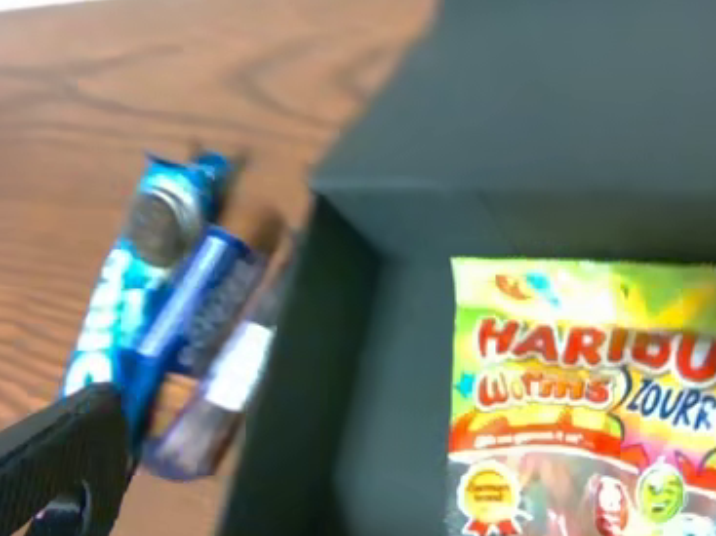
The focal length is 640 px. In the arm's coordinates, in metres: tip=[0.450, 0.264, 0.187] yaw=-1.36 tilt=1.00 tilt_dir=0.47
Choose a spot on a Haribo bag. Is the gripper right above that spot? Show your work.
Haribo bag: pixel (617, 355)
Where the gripper would land: (598, 511)
Offset right in the image ~ 0.014 m
Offset up in the image ~ 0.057 m
Image right, in the arm's axes = (cos(yaw), sin(yaw)) = (cos(-1.36), sin(-1.36)) = (0.209, -0.978)
Image up, in the arm's axes = (-sin(yaw), cos(yaw)) = (0.978, 0.209)
Move = offset right * image right + offset up * image up = 0.014 * (0.209, -0.978) + 0.057 * (0.978, 0.209) = (0.059, -0.002) m
Goal = tip + move = (0.450, 0.264) + (0.059, -0.002) = (0.509, 0.262) m
Distance to move = sqrt(0.059**2 + (-0.002)**2) = 0.059 m
Lined up (within 0.02 m)? 0.059 >= 0.02, so no
